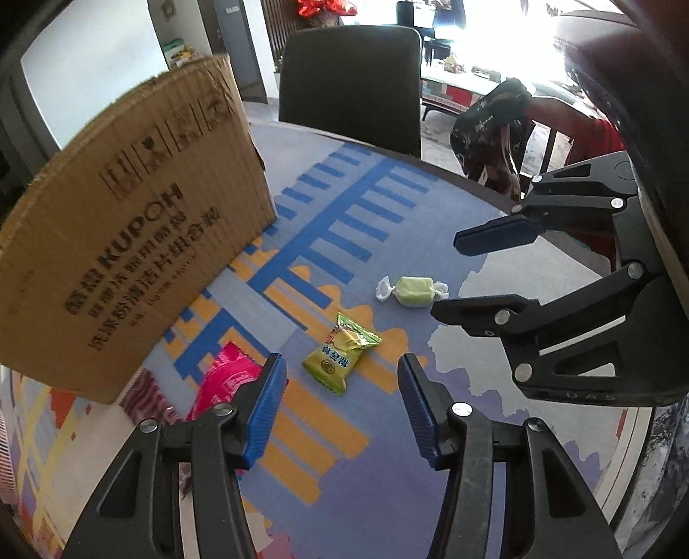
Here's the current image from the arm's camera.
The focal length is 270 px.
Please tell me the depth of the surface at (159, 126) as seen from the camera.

92mm

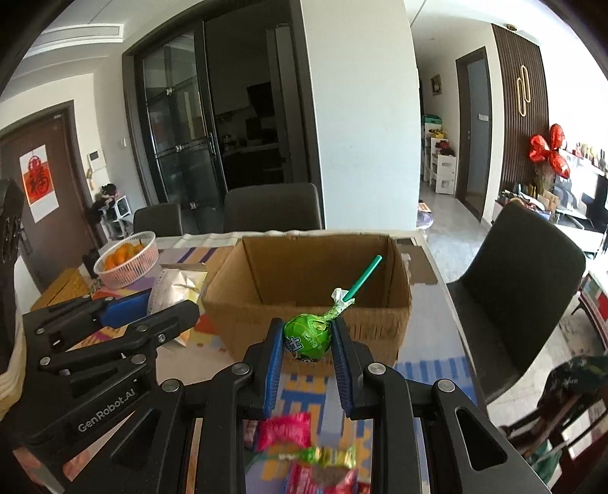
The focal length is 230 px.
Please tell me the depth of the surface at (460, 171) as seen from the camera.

2711mm

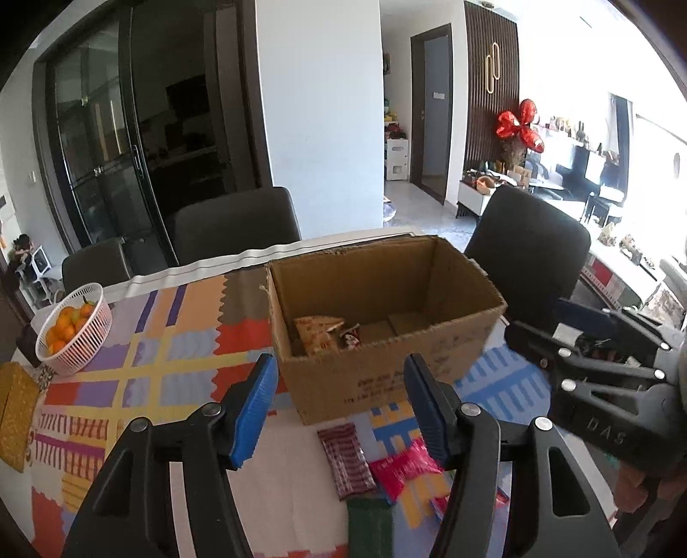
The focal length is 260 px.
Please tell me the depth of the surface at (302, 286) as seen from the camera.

338mm

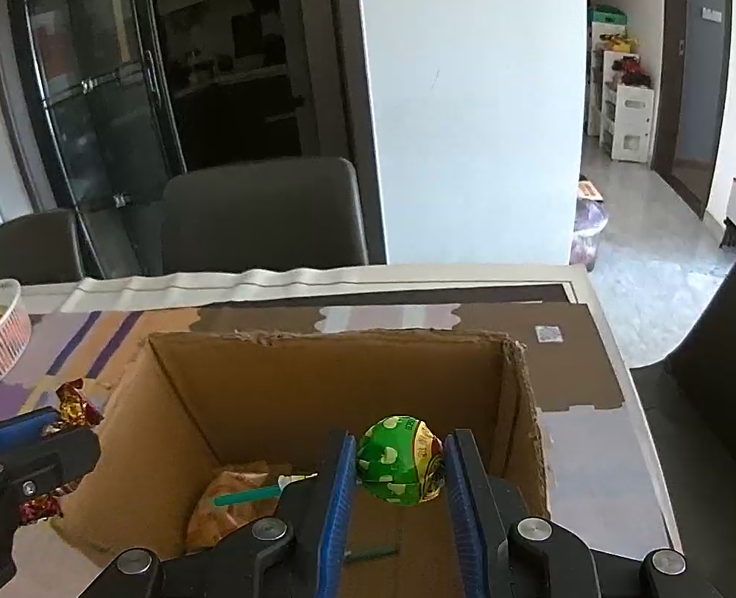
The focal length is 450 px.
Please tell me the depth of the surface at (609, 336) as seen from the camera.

446mm

